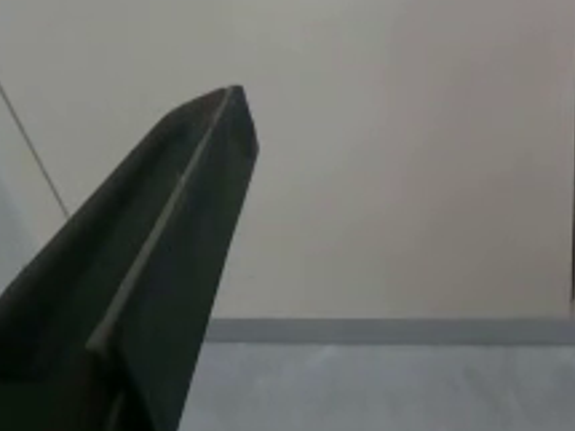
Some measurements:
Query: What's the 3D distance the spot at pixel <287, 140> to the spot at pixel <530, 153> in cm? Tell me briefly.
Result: It's about 17.0 cm.
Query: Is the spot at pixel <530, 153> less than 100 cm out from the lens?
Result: Yes.
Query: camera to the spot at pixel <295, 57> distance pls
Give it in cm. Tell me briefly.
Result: It's 57.0 cm away.
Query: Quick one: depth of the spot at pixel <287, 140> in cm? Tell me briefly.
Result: It's about 62.6 cm away.
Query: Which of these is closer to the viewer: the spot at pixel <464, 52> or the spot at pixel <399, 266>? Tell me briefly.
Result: That's the spot at pixel <464, 52>.
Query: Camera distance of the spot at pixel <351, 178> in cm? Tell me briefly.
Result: Depth: 64.2 cm.
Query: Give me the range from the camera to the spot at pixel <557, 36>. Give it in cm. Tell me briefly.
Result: Its depth is about 51.5 cm.
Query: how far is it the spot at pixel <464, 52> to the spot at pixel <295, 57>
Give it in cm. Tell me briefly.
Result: Around 10.8 cm, point to point.
